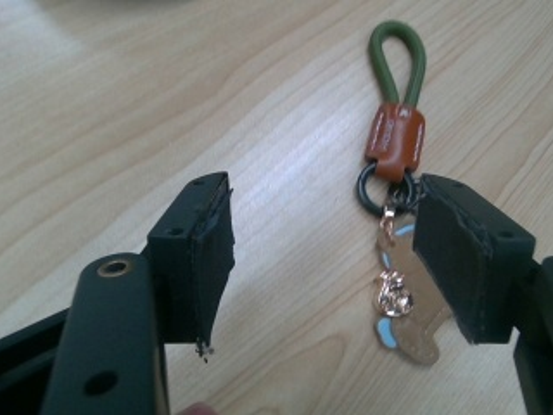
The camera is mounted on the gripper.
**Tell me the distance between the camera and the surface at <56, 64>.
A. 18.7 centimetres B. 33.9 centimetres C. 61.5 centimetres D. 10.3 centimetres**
A

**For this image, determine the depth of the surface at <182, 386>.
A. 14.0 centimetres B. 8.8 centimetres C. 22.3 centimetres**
A

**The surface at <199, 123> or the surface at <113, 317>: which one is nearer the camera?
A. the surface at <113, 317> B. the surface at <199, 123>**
A

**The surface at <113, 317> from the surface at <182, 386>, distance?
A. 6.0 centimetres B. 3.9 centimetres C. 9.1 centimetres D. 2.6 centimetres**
C

